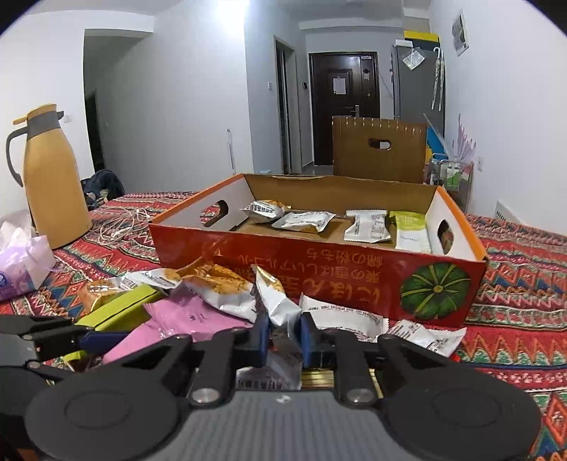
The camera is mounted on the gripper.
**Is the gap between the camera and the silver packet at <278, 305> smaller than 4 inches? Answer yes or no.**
No

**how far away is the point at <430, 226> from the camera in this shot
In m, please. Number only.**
0.326

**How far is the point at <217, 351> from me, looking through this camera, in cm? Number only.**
7.8

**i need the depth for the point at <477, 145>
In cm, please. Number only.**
127.4

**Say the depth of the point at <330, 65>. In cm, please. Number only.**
358.7

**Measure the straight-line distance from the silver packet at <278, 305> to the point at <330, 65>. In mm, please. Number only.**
4813

